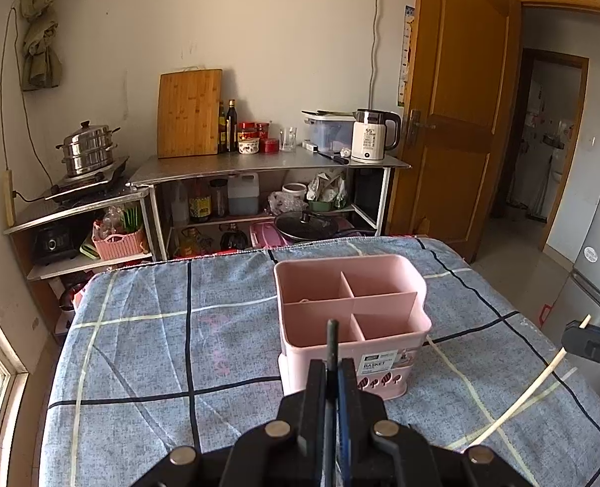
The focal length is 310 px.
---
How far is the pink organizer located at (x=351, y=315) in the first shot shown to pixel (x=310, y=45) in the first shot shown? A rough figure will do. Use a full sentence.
distance from the pink organizer located at (x=351, y=315) in the first shot shown to pixel (x=310, y=45) in the first shot shown is roughly 154 cm
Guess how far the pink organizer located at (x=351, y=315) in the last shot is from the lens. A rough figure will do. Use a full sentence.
The range from the camera to the pink organizer located at (x=351, y=315) in the last shot is 30 cm.
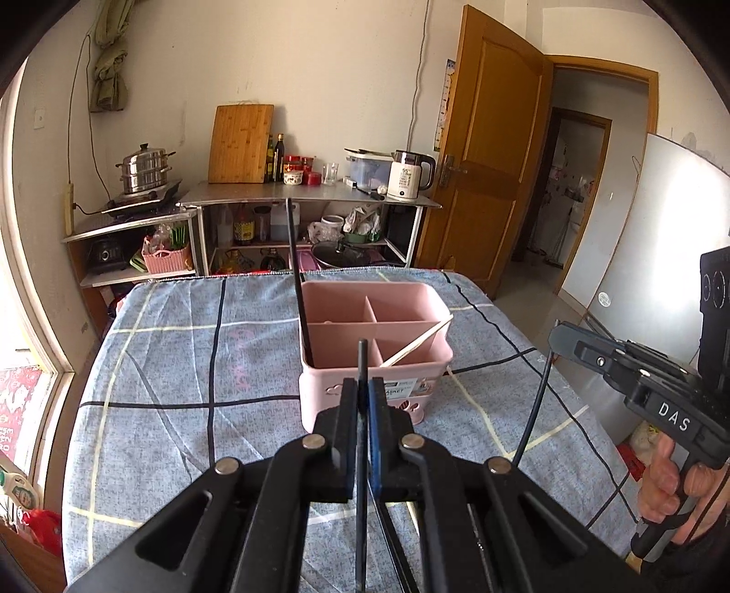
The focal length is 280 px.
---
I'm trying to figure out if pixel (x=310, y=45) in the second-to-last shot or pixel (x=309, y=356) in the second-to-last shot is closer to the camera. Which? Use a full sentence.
Of pixel (x=310, y=45) in the second-to-last shot and pixel (x=309, y=356) in the second-to-last shot, the one in front from the camera's view is pixel (x=309, y=356) in the second-to-last shot.
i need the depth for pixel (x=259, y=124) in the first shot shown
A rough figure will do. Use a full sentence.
The range from the camera to pixel (x=259, y=124) in the first shot shown is 146 cm.
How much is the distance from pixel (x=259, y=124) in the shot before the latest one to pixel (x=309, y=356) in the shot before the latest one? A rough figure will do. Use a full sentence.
Between pixel (x=259, y=124) in the shot before the latest one and pixel (x=309, y=356) in the shot before the latest one, the distance is 141 cm.
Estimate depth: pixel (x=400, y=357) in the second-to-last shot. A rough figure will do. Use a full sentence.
Judging by eye, pixel (x=400, y=357) in the second-to-last shot is 28 cm from the camera.
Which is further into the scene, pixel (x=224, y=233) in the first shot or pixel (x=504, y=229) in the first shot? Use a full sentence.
Of pixel (x=224, y=233) in the first shot and pixel (x=504, y=229) in the first shot, the more remote from the camera is pixel (x=504, y=229) in the first shot.
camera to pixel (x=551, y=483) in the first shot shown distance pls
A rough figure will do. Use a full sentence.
From where the picture was taken, pixel (x=551, y=483) in the first shot shown is about 17 cm away.
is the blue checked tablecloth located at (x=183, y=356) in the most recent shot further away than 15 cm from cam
Yes.
